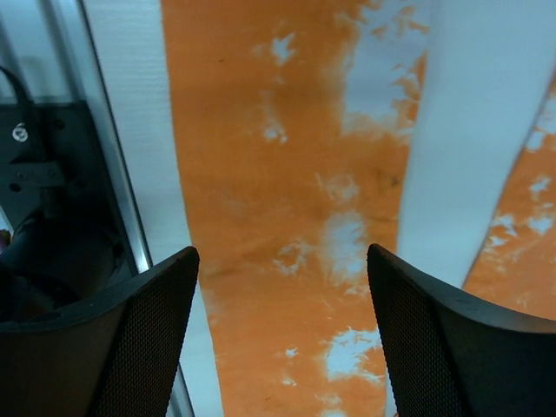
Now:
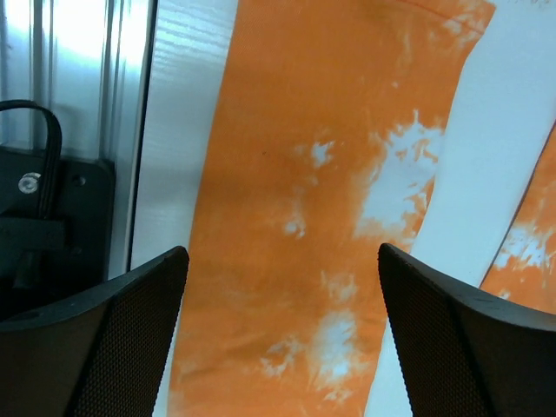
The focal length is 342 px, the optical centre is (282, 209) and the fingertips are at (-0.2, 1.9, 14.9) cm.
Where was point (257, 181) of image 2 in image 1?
[222, 92]
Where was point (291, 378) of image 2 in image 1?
[306, 275]
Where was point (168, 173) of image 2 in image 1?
[137, 101]
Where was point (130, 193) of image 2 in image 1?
[110, 126]
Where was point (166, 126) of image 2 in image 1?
[119, 56]
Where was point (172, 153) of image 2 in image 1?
[133, 82]
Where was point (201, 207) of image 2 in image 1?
[177, 127]
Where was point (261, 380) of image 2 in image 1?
[279, 279]
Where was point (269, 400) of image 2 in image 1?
[292, 295]
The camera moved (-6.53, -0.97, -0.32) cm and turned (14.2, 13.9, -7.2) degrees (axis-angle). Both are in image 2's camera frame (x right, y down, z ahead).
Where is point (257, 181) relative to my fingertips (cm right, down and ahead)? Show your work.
In image 1: (222, 92)
Lens distortion: small
Without the rotation = (222, 92) rotated by (-14.2, -13.9, 7.2) degrees = (147, 165)
Shift in x = 147 − 257 = -110 px
Pixels from centre = 147 − 282 = -135 px
Depth = (focal length × move right − pixels from centre × move ahead) ÷ shift = (342 × (-6.53) − (-135) × (-0.32)) ÷ (-110) = (-2233.26 − 43.2) ÷ (-110) = -2276.46 ÷ (-110) = 20.7 cm
Right of the camera = (x − centre x) × depth ÷ focal length = (257 − 282) × 20.7 ÷ 342 = -1.5 cm
Down from the camera = (y − centre y) × depth ÷ focal length = (181 − 209) × 20.7 ÷ 342 = -1.7 cm
Offset = (right, down, depth) − fingertips = (-1.5, -1.7, 20.7) − (-0.2, 1.9, 14.9) = (-1.3, -3.6, 5.8) cm
Between the fingers? no
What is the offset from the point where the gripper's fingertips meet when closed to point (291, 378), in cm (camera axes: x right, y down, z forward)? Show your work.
In image 1: (306, 275)
Lens distortion: small
Without the rotation = (306, 275) rotated by (-14.2, -13.9, 7.2) degrees = (205, 369)
Shift in x = 205 − 291 = -86 px
Pixels from centre = 205 − 282 = -77 px
Depth = (focal length × move right − pixels from centre × move ahead) ÷ shift = (342 × (-6.53) − (-77) × (-0.32)) ÷ (-86) = (-2233.26 − 24.64) ÷ (-86) = -2257.9 ÷ (-86) = 26.3 cm
Right of the camera ≈ 0.7 cm
Down from the camera ≈ 13.1 cm
Offset = (right, down, depth) − fingertips = (0.7, 13.1, 26.3) − (-0.2, 1.9, 14.9) = (0.9, 11.2, 11.4) cm
Between the fingers? no
